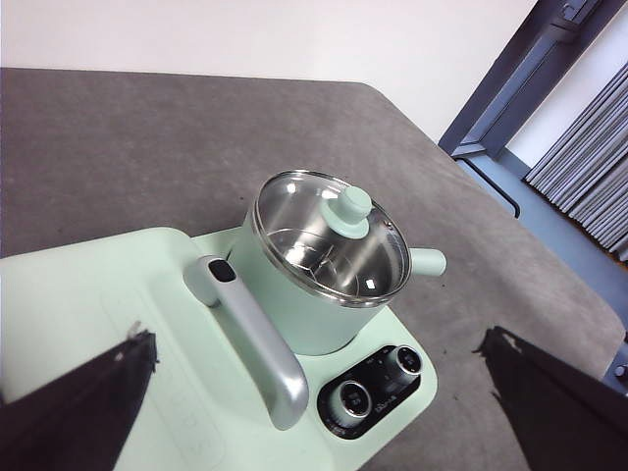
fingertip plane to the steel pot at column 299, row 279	21.1 cm
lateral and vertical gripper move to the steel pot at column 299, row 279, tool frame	left by 1.8 cm, down by 8.3 cm
